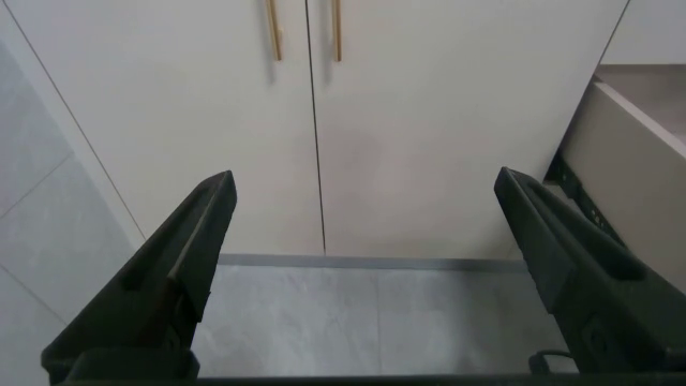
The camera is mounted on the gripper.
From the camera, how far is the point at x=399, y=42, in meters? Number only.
0.442
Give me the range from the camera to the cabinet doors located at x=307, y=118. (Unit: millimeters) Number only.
522
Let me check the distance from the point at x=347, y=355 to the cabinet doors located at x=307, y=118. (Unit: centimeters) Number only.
47.5
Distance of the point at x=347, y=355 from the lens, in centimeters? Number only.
70.6
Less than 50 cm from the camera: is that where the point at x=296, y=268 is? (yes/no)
No
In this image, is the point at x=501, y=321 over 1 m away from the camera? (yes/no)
No
